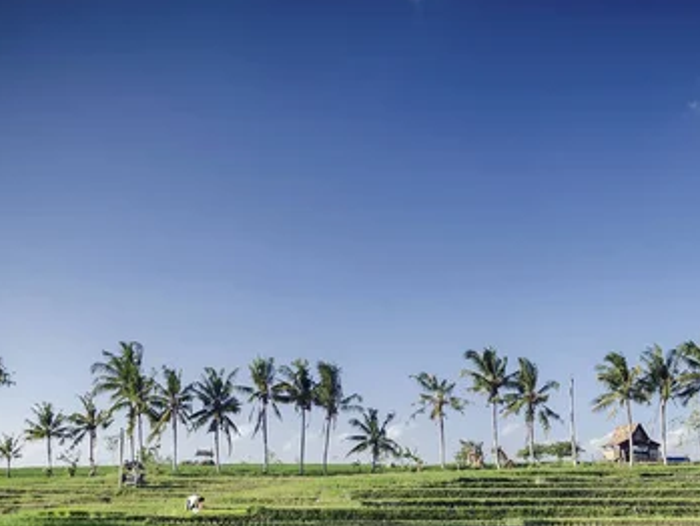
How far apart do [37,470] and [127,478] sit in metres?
25.5

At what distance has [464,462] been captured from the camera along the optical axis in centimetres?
5250

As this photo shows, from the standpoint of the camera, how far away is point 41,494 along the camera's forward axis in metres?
35.2

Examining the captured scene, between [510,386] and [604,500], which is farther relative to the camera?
[510,386]

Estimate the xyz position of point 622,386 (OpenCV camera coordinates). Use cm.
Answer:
(1730, 786, 4630)

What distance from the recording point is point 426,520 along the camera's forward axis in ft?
78.7

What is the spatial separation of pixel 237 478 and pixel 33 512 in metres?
16.4

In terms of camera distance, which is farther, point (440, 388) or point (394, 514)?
point (440, 388)

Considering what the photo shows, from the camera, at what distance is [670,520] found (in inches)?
875

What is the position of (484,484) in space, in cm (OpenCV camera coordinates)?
(598, 989, 3257)

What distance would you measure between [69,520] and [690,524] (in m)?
18.0

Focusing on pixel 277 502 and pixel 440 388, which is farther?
pixel 440 388

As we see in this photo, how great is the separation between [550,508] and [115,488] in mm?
21783

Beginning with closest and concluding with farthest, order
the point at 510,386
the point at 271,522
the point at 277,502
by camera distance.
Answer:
1. the point at 271,522
2. the point at 277,502
3. the point at 510,386

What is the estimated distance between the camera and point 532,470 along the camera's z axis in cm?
3938

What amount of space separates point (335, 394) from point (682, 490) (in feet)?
94.5

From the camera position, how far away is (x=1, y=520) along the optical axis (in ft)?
73.4

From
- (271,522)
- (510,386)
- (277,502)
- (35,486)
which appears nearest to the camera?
(271,522)

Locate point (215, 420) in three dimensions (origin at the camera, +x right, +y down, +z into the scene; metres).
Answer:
(-8.74, 10.43, 49.61)

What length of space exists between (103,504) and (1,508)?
4.14 meters

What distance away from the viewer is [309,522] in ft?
77.0

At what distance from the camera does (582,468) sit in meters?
40.4

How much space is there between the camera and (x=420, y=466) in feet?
162
